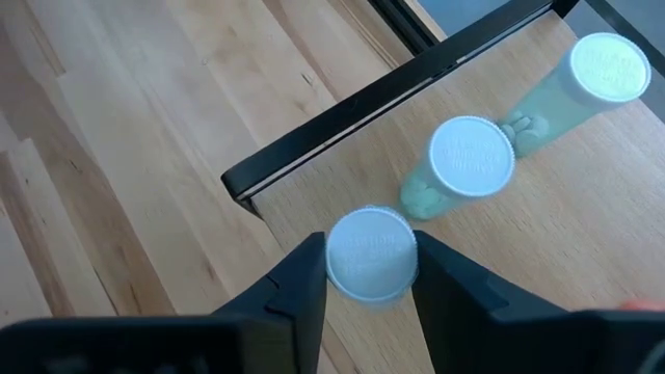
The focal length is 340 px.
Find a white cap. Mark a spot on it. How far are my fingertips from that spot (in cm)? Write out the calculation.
Where the fingertips would meet: at (371, 245), depth ≈ 10.9 cm
White cap: at (370, 245), depth ≈ 9.3 cm
Ahead = object depth − fingertip depth = 9.3 − 10.9 = -1.6 cm
Right of the fingertips ≈ -0.2 cm
Down from the fingertips ≈ -0.3 cm
Total distance = √(ahead² + right² + down²) = √((-1.6)² + (-0.2)² + (-0.3)²) = 1.6 cm
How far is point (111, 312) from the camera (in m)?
0.28
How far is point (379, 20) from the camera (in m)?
0.35
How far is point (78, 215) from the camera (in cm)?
30.1
